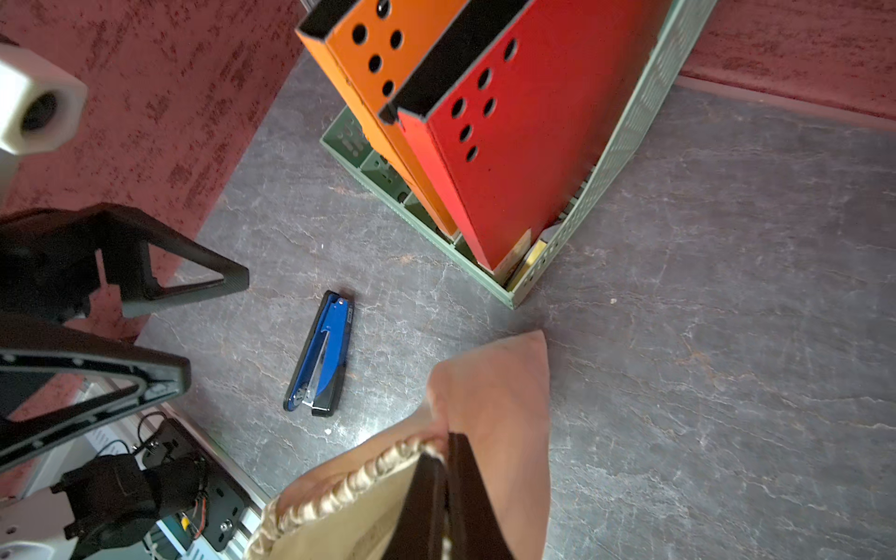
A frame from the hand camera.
What does the blue stapler at (315,386) measure across?
A. 5.8 cm
B. 2.8 cm
A
Work out how far the green slotted crate at (343,141) is from the camera's viewpoint.
A. 16.1 cm
B. 72.5 cm
C. 26.5 cm
D. 43.9 cm
D
